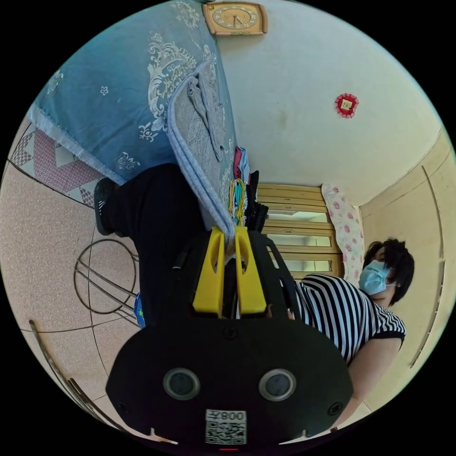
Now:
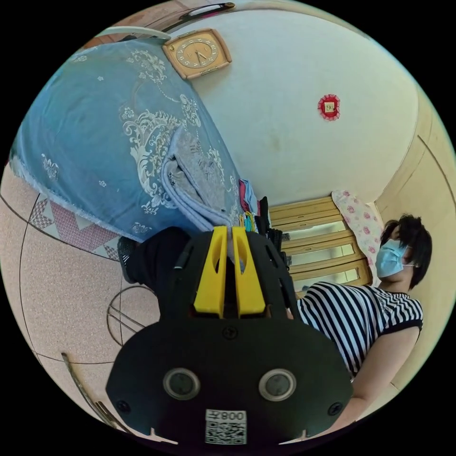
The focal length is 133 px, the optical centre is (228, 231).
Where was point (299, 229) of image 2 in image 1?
[284, 210]
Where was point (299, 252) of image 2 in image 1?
[279, 233]
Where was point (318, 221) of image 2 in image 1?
[303, 207]
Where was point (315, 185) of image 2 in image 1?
[308, 173]
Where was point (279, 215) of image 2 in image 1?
[267, 193]
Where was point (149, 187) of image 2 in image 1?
[155, 106]
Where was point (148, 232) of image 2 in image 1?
[134, 168]
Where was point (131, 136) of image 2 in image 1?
[153, 55]
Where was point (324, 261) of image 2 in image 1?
[301, 246]
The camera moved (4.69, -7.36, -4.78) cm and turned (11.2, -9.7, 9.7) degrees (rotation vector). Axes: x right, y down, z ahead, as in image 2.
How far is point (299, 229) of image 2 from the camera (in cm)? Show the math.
In image 1: (284, 210)
Lens distortion: too large to triangulate
Depth: about 164.9 cm
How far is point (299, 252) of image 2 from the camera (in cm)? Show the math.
In image 1: (279, 233)
Lens distortion: too large to triangulate
Depth: about 156.3 cm
